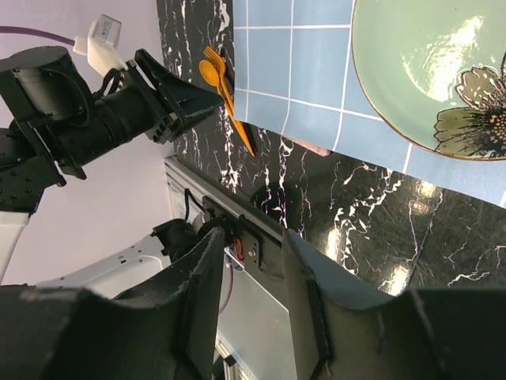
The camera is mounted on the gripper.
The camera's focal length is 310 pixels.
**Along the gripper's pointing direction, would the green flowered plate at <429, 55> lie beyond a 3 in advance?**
yes

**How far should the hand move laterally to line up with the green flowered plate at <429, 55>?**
14.2 cm right, roughly.

